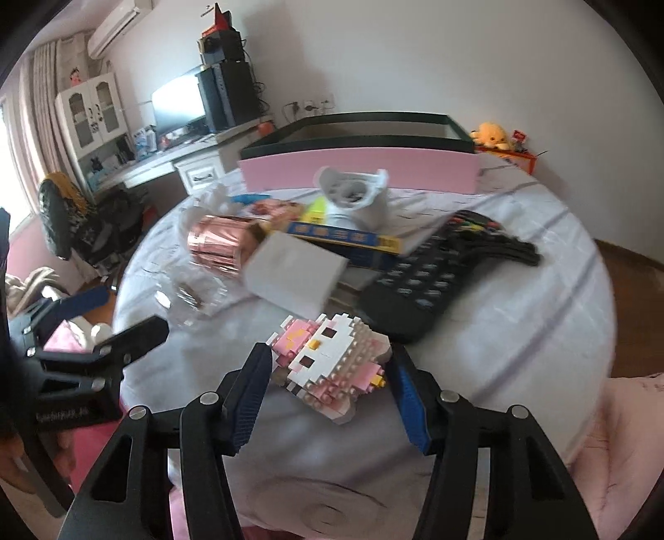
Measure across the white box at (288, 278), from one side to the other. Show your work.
Real size ≈ 4.1 cm
Edges: (275, 304), (308, 242)
Apparent size = sqrt((308 - 275)^2 + (304 - 242)^2) = 70 px
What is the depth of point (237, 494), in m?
0.076
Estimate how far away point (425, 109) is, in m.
1.013
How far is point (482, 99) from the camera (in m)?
0.857
